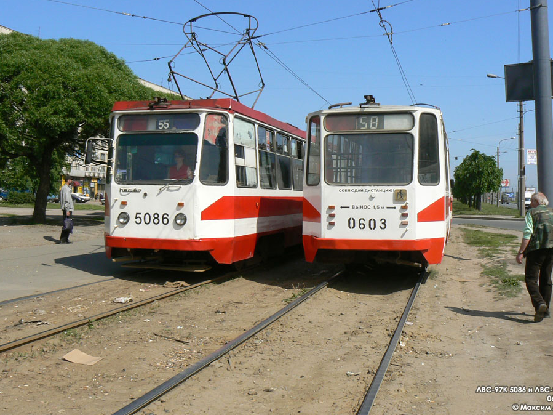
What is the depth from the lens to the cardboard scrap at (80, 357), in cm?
550.8
